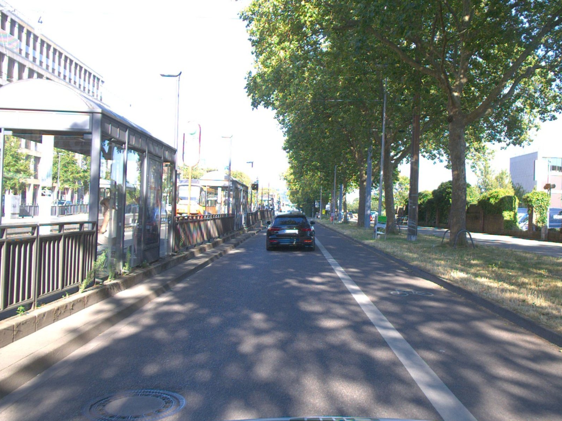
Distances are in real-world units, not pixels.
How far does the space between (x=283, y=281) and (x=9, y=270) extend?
6739mm

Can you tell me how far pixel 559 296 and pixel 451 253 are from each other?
32.2ft

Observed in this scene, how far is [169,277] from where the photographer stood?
38.3 feet

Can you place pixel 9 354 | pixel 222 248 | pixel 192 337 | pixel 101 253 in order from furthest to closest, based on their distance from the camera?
pixel 222 248 → pixel 101 253 → pixel 192 337 → pixel 9 354

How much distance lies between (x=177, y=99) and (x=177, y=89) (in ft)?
0.84

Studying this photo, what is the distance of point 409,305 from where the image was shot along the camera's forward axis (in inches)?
358

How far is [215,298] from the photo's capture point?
9765 millimetres

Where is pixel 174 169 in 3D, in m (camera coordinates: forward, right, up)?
(14.14, -2.64, 0.95)

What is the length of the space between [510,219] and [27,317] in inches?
1514

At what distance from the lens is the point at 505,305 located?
8.37 meters

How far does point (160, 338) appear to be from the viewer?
6797mm

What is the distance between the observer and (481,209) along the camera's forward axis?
149ft

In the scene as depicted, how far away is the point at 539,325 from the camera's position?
23.5 ft

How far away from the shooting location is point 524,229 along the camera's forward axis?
37022mm

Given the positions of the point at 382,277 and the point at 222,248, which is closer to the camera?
the point at 382,277

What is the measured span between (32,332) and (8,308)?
0.40 metres

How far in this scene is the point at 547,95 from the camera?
27.5 meters

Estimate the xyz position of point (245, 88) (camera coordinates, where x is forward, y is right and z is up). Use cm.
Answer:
(2107, -132, 431)

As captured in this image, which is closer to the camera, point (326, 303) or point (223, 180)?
point (326, 303)

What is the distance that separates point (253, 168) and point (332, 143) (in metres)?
8.56

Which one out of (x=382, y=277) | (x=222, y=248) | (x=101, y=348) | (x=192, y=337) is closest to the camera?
(x=101, y=348)

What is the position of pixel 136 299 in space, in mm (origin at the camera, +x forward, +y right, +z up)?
(8870, -2237, -1312)

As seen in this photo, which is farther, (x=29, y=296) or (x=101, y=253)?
(x=101, y=253)
